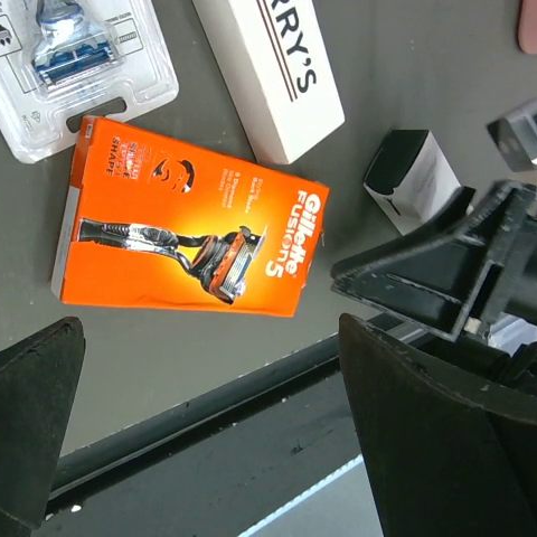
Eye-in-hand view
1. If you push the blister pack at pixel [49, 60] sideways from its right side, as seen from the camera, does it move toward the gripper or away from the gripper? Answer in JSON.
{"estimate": "away from the gripper"}
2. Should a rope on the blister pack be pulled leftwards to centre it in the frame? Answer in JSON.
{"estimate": "no"}
